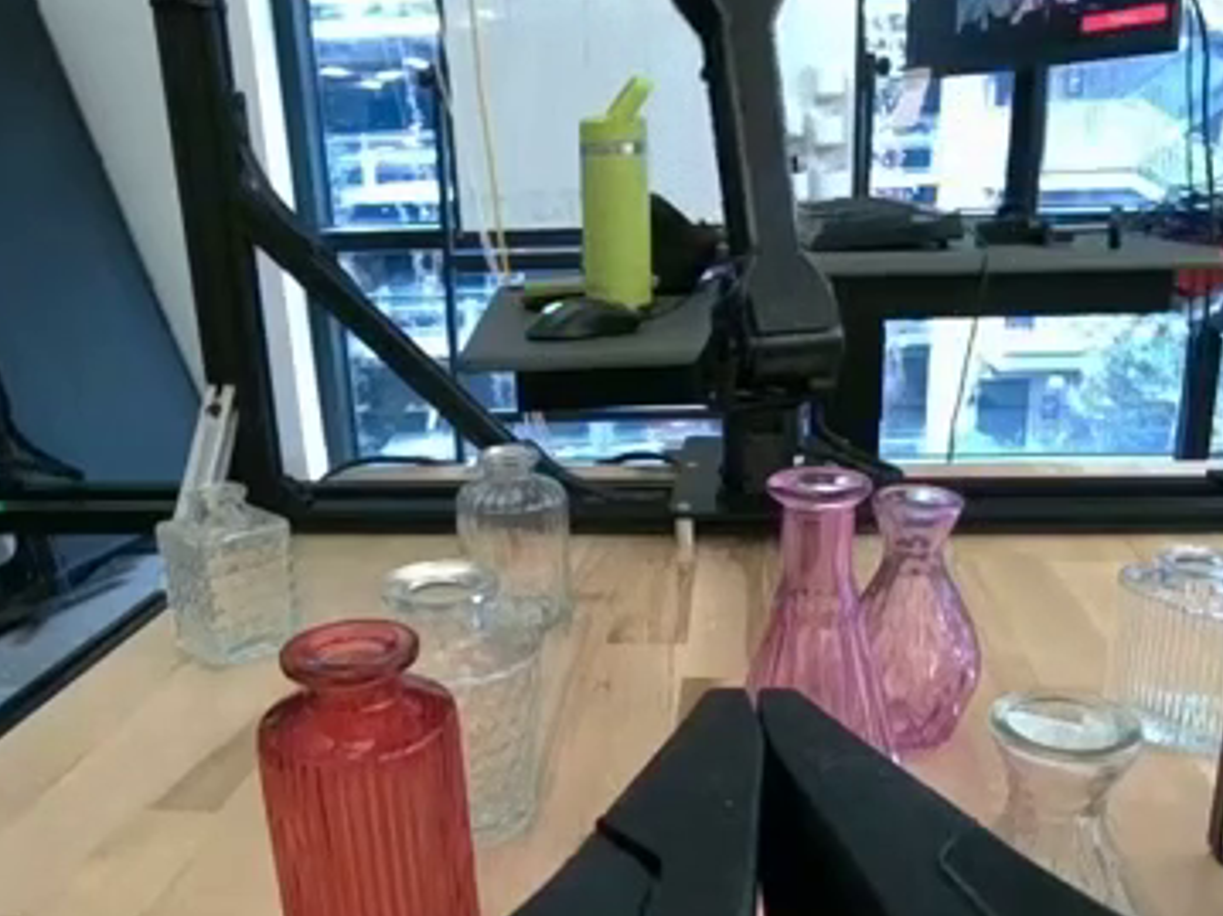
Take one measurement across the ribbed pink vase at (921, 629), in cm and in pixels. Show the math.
Real span ~ 11.4 cm
Edge pixels: (905, 484), (935, 744)
Span in the image = sqrt((935 - 905)**2 + (744 - 484)**2) = 262 px
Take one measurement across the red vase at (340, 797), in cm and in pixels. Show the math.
Real span ~ 4.8 cm
Edge pixels: (268, 806), (461, 784)
Span in the image = sqrt((461 - 268)**2 + (806 - 784)**2) = 194 px
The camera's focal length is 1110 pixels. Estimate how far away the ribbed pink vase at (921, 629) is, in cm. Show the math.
Distance from the camera = focal length * real span / span in the image = 1110 * 11.4 / 262 = 48.3 cm
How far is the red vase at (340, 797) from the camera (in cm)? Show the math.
Distance from the camera = focal length * real span / span in the image = 1110 * 4.8 / 194 = 27.5 cm
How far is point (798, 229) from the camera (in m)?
0.72
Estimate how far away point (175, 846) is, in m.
0.43
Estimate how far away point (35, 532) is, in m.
0.81
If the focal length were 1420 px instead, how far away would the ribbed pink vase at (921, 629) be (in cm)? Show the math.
Distance from the camera = focal length * real span / span in the image = 1420 * 11.4 / 262 = 61.8 cm
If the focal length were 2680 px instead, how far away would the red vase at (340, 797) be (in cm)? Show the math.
Distance from the camera = focal length * real span / span in the image = 2680 * 4.8 / 194 = 66.3 cm
